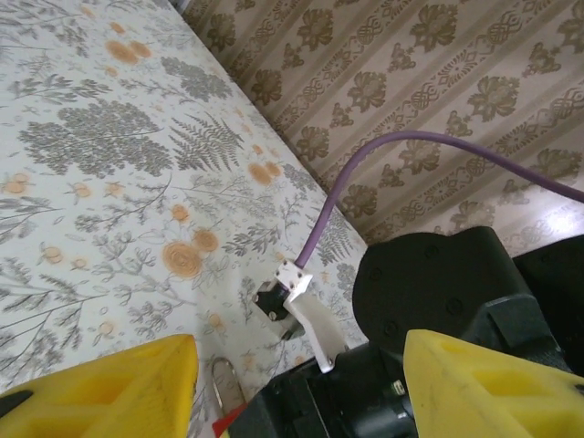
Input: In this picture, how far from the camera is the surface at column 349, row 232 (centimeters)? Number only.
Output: 61.0
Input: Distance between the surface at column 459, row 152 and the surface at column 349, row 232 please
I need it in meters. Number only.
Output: 0.221
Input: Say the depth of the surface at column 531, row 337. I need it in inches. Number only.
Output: 5.6
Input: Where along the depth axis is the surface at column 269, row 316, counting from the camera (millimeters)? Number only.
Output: 239
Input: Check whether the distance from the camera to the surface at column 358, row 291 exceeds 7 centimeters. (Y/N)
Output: Y
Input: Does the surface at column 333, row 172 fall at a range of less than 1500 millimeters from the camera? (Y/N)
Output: Y
